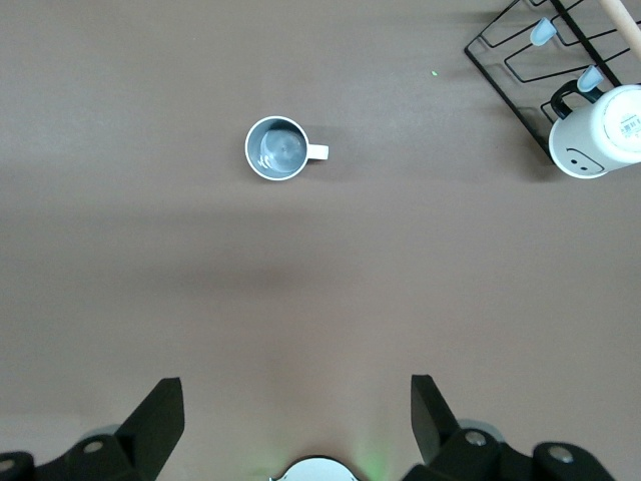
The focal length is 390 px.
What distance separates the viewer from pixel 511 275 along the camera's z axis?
626 mm

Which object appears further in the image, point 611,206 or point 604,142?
point 611,206

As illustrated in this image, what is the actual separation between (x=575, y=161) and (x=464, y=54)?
21.8 cm

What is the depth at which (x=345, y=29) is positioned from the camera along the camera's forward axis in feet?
1.81

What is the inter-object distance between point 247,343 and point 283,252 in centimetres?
17.6

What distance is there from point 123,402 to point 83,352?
117mm

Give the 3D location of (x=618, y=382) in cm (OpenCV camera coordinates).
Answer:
(50.9, 24.2, 66.2)

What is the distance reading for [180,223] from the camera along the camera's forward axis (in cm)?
62.5

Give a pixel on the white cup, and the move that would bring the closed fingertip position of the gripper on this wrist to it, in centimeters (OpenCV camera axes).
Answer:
(598, 132), offset (31.6, -18.1, 26.2)

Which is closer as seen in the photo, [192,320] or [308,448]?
[192,320]

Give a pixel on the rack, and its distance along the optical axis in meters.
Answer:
(511, 50), 0.551 meters

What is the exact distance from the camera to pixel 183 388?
0.69 meters

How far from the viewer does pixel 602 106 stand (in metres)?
0.42

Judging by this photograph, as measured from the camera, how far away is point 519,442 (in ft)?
2.28

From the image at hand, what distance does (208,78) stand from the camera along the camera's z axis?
1.882 feet

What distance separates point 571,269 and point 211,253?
0.58 meters

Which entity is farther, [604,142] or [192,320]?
[192,320]

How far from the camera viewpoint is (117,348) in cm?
67.9

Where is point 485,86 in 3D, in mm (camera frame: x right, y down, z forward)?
(238, -227, 563)
